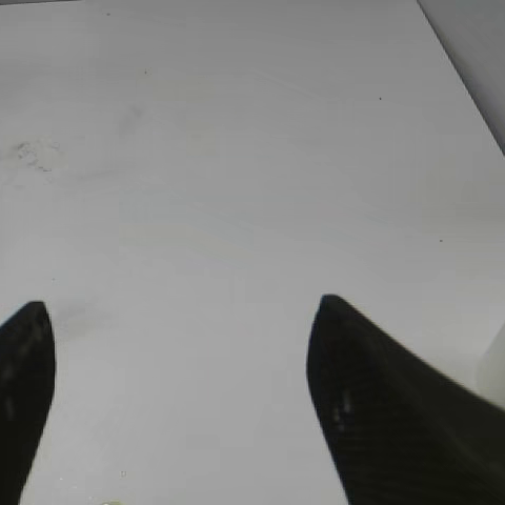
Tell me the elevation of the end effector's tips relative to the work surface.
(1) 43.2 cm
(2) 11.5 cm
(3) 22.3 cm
(3)

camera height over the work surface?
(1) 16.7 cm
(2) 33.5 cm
(2)

